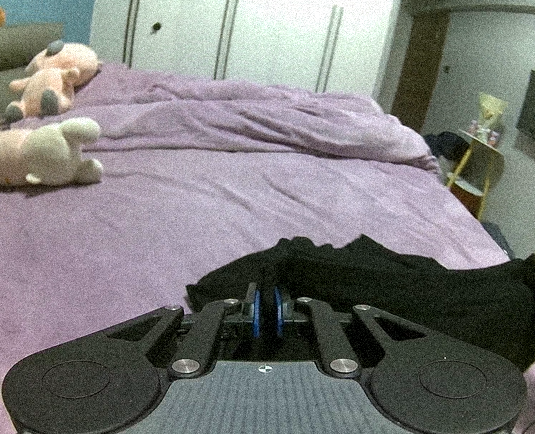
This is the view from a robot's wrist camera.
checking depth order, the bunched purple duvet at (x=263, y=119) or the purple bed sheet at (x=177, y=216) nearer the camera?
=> Of the purple bed sheet at (x=177, y=216) and the bunched purple duvet at (x=263, y=119), the one nearer the lens is the purple bed sheet.
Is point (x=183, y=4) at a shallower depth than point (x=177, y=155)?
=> No
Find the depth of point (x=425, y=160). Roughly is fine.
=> The z-distance from the camera to point (x=425, y=160) is 37 inches.
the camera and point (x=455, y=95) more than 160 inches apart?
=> No
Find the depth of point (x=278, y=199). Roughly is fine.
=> Point (x=278, y=199) sits 21 inches from the camera.
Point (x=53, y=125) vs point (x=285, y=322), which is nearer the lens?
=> For point (x=53, y=125) versus point (x=285, y=322), closer to the camera is point (x=285, y=322).
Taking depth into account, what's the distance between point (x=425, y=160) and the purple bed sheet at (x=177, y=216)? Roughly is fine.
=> The distance from point (x=425, y=160) to the purple bed sheet at (x=177, y=216) is 38 inches.
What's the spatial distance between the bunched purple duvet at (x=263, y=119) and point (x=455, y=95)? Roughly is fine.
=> Measured point to point, the bunched purple duvet at (x=263, y=119) and point (x=455, y=95) are 100 inches apart.
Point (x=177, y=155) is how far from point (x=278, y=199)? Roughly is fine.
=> The 3D distance between point (x=278, y=199) and point (x=177, y=155) comes to 12 inches.
